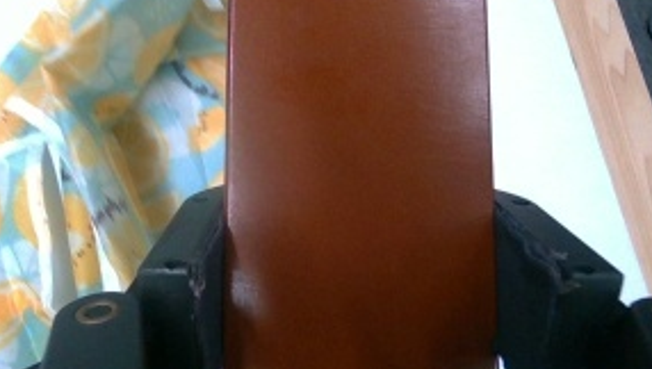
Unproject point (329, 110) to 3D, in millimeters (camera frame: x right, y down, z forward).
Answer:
(0, -12, 83)

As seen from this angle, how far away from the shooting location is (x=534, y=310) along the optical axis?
0.233 ft

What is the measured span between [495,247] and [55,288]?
21.4cm

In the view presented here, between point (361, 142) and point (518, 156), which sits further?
point (518, 156)

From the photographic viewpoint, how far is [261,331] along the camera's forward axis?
0.253 feet

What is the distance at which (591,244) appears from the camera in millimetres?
341

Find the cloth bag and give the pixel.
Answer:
(74, 190)

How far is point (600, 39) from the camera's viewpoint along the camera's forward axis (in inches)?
15.82

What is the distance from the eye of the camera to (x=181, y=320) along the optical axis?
6.6 cm

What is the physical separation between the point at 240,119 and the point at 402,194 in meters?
0.029

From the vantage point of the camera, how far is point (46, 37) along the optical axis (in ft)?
0.826

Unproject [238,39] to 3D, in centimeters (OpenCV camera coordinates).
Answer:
(-1.5, -2.4, 8.4)

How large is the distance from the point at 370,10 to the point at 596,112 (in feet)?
1.183

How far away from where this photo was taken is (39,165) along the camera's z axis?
23.9cm

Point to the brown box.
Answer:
(359, 158)

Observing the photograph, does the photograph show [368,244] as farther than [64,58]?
No

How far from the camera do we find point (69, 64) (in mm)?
193

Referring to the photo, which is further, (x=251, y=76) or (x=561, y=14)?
(x=561, y=14)

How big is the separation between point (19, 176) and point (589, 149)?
13.98 inches
